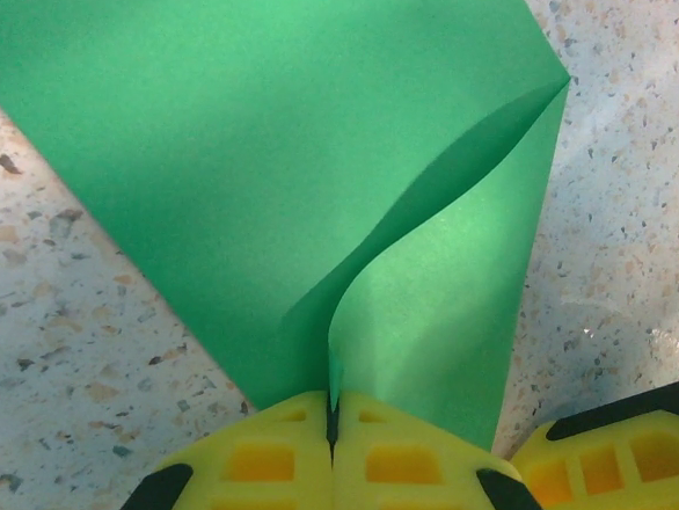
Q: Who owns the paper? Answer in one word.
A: Unknown
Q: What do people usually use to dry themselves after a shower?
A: A towel
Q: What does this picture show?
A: Yellow and black gripper fingers are at the edge of a sheet of green paper that is folded over on one side, on a pale speckled surface.
Q: Is it more than 10 cm from the camera to pixel <100, 483>? Return a boolean.
A: False
Q: What's the z-distance of the paper at <282, 147> from the camera? A rough figure will do.
A: 9 cm.
